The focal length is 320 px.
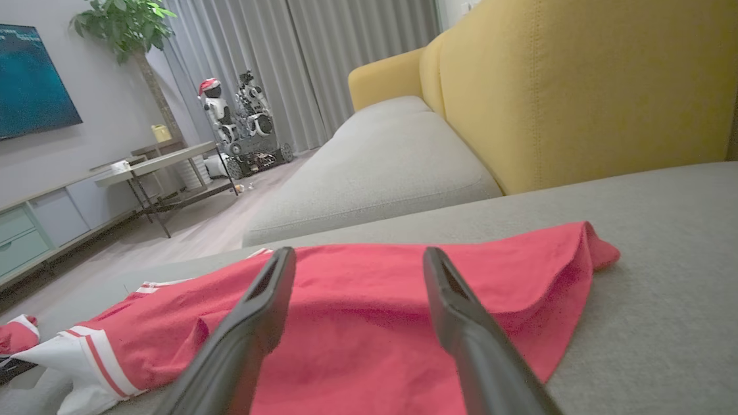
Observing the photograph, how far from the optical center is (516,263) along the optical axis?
23.7 cm

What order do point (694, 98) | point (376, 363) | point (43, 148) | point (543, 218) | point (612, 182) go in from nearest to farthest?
point (376, 363)
point (543, 218)
point (612, 182)
point (694, 98)
point (43, 148)

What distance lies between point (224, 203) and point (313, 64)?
193.5 centimetres

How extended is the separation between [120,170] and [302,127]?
2184 millimetres

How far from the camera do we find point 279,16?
134.71 inches

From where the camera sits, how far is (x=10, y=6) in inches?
82.68

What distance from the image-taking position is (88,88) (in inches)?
102.56

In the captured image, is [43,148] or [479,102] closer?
[479,102]

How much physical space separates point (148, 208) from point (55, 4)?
72.75 inches

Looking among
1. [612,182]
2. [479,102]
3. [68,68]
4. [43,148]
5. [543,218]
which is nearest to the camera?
[543,218]

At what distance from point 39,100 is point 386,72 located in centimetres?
254.4

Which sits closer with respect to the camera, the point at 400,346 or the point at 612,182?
the point at 400,346

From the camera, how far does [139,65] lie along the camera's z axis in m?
3.06

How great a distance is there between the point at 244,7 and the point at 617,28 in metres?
3.84

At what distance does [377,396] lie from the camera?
0.597ft

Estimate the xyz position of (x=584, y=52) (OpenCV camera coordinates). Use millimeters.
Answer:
(296, -212, 465)

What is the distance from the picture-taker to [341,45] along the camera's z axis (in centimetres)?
349.1

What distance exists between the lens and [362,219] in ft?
2.10

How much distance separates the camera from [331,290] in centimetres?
22.3

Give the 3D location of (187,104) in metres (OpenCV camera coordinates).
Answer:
(-2.114, -1.198, 3.758)

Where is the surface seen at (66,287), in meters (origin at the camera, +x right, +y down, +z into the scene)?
(-1.648, 0.430, 1.630)

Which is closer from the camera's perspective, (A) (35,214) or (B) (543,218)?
(B) (543,218)

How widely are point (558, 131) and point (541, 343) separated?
418 millimetres
